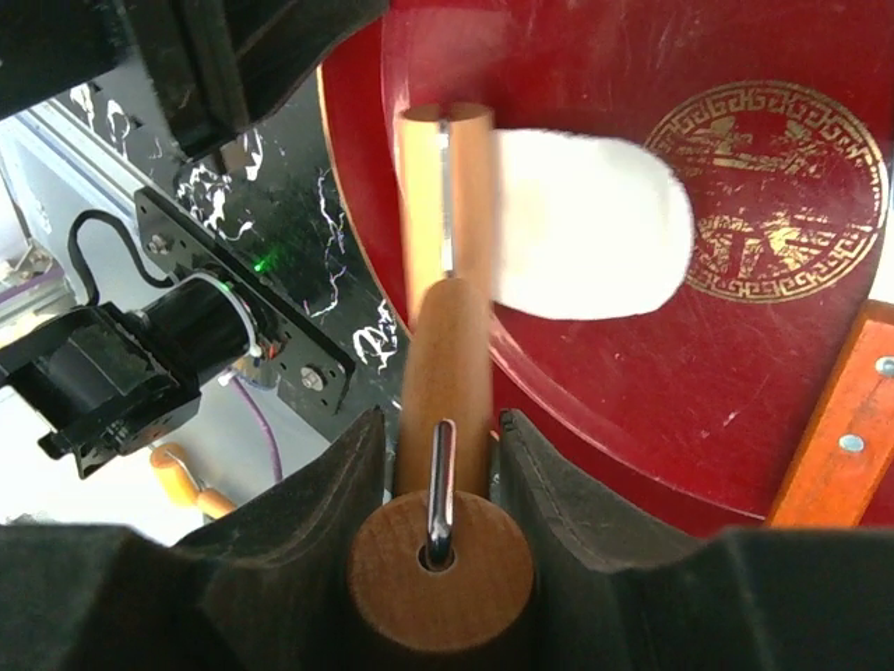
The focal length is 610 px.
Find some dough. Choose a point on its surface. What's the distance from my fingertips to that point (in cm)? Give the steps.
Where the fingertips would meet: at (418, 413), depth ≈ 14.9 cm
Dough: at (595, 210), depth ≈ 20.8 cm
Forward = object depth − fingertip depth = 20.8 − 14.9 = 5.9 cm
Right of the fingertips ≈ 5.8 cm
Down from the fingertips ≈ -6.3 cm
Total distance = √(forward² + right² + down²) = √(5.9² + 5.8² + (-6.3)²) = 10.4 cm
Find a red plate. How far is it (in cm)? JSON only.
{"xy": [748, 84], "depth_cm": 16.3}
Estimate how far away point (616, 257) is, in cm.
21.4
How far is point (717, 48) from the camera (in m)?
0.162
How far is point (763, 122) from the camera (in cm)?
16.6
